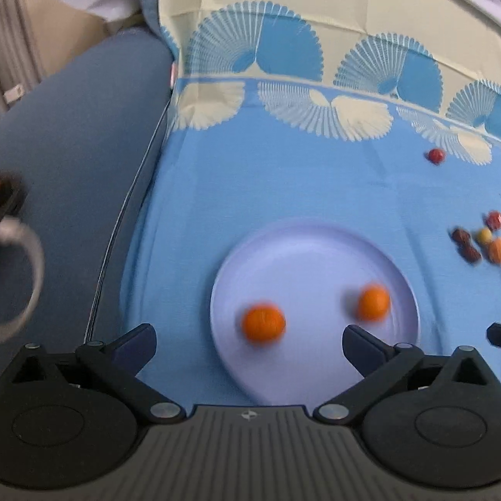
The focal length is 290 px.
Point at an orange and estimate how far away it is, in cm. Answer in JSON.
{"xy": [263, 320], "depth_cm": 23.2}
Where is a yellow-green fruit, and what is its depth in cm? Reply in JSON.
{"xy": [485, 235], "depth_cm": 31.2}
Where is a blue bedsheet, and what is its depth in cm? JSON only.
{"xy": [241, 174], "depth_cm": 37.7}
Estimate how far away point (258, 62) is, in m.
0.446
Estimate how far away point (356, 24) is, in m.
0.386
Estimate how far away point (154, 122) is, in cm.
36.9
